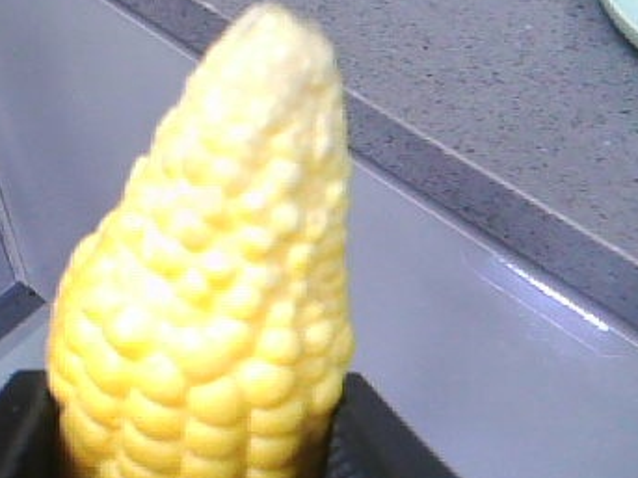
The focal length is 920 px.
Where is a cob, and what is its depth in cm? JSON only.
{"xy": [201, 341], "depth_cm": 9.8}
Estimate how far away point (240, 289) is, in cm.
9.9
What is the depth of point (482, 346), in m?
0.589
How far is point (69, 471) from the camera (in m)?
0.106
